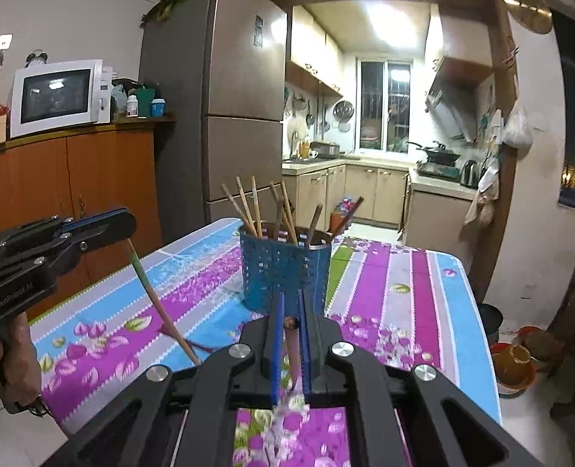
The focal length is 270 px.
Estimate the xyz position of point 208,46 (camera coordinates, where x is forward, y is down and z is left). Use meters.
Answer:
(0.827, -0.740, 0.316)

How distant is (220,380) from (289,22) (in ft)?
7.760

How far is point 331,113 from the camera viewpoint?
3.335 m

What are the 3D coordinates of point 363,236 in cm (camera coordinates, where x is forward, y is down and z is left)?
(288.6, 3.5, -84.8)

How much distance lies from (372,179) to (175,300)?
9.615ft

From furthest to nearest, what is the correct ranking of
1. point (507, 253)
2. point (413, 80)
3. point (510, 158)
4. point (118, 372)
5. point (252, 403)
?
1. point (413, 80)
2. point (507, 253)
3. point (510, 158)
4. point (118, 372)
5. point (252, 403)

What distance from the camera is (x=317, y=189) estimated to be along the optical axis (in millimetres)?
2280

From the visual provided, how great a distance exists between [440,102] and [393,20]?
37.41 inches

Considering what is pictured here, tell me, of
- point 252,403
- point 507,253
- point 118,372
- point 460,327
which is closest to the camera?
point 252,403

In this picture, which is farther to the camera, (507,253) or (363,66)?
(363,66)

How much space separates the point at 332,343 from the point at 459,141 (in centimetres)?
265.3

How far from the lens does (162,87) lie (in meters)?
1.019

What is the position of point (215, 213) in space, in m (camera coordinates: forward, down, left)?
(1.071, -0.082, 0.298)

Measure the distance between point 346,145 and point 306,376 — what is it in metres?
3.647

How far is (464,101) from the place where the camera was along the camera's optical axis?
1.642m

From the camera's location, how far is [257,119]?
117.0 centimetres

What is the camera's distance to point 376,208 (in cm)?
311.0

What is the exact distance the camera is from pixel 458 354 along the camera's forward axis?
0.316 meters

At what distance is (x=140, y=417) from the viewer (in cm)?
4.7

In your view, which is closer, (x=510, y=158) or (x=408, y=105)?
(x=510, y=158)

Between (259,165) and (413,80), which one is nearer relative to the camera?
(259,165)

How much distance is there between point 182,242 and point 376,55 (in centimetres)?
358.7

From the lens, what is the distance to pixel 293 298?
15.59 inches
